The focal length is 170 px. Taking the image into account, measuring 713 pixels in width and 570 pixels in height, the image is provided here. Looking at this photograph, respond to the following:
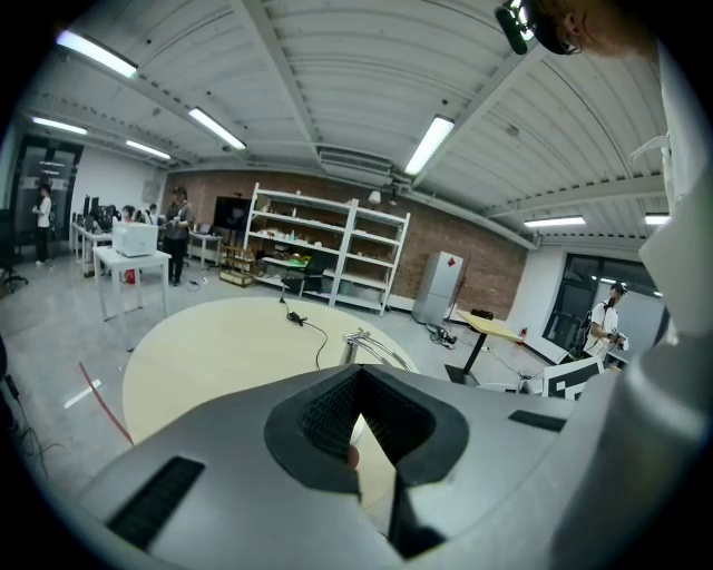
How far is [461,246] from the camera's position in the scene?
3.530m

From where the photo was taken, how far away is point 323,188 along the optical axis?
329.8cm

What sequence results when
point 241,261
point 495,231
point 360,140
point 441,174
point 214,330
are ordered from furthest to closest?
point 495,231
point 241,261
point 441,174
point 360,140
point 214,330

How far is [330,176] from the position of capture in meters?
3.201

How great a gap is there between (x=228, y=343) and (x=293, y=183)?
12.557ft

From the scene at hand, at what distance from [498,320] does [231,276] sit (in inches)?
259.17

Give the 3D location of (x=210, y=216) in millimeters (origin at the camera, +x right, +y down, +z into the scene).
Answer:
(-3806, -1712, 3319)

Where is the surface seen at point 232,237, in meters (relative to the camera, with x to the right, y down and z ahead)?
(-2.908, -1.050, 3.281)

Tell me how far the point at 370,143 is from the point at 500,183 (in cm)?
223.6

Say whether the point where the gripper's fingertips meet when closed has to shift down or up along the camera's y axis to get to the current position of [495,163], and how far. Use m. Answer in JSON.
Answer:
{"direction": "up", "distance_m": 1.743}

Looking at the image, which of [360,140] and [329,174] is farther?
[329,174]

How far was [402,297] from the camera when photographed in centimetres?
375.1

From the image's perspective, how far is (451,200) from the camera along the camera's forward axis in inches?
132.39

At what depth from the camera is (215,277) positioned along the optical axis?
9.158 ft

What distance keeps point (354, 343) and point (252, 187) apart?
4522mm

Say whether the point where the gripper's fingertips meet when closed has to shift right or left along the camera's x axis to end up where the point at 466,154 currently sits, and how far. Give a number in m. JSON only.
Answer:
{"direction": "right", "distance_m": 1.495}

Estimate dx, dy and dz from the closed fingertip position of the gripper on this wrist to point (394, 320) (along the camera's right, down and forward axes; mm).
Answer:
(695, 665, 3080)

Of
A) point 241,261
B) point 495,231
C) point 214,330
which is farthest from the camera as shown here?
point 495,231

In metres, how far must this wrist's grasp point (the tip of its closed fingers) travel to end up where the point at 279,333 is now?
0.615

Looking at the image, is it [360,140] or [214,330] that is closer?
[214,330]

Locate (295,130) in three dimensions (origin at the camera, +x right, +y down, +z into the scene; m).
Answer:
(-1.030, -2.503, 2.103)

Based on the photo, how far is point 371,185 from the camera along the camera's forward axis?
3.248 m

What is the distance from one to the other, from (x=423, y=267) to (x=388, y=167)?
7.179ft

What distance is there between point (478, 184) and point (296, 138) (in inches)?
130.99

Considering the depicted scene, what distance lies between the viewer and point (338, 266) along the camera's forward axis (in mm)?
2940

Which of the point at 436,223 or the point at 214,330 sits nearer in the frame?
the point at 214,330

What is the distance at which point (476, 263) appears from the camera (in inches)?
141.82
